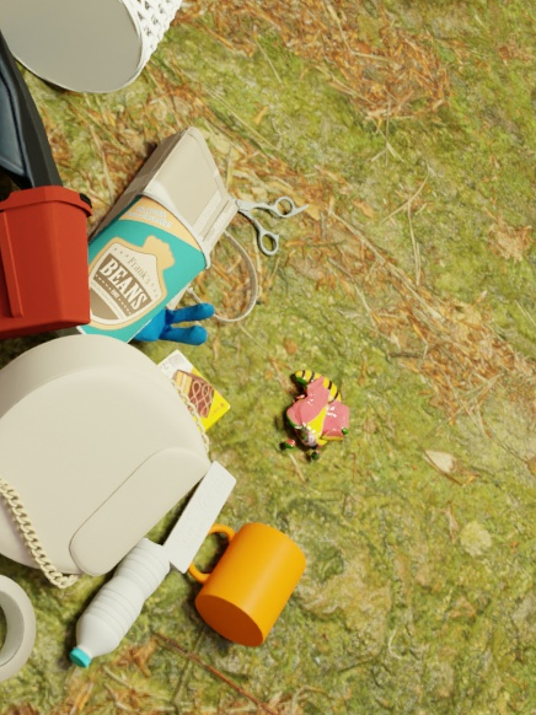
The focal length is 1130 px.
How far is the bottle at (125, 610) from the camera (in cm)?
107.3
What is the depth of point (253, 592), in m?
1.108
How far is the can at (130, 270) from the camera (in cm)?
107.4
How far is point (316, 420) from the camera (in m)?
1.258
